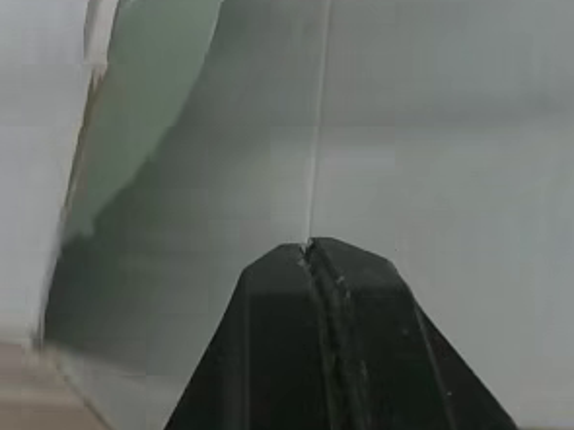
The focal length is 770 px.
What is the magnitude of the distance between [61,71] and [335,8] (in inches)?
4.25

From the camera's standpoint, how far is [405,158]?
0.171 meters

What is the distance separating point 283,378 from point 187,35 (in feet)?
0.252

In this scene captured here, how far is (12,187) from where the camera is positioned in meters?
0.094

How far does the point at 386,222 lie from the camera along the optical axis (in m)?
0.167

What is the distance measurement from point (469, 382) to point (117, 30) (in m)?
0.067

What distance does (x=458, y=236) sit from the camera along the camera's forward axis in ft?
0.525

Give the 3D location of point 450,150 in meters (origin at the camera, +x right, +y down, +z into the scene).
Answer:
(0.035, -0.014, 0.168)

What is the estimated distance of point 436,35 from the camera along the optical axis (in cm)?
18.1

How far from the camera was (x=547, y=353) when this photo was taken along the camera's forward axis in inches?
5.72

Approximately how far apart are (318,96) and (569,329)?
0.079m

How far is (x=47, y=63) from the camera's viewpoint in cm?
10.1

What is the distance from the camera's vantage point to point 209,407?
6.7 cm

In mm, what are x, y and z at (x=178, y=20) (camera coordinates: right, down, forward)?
(-18, -32, 124)

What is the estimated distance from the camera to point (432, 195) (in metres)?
0.166

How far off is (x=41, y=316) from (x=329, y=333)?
34 millimetres

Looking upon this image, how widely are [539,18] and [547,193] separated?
1.68 inches

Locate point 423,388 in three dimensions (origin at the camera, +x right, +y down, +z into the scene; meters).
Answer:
(0.012, 0.015, 0.067)
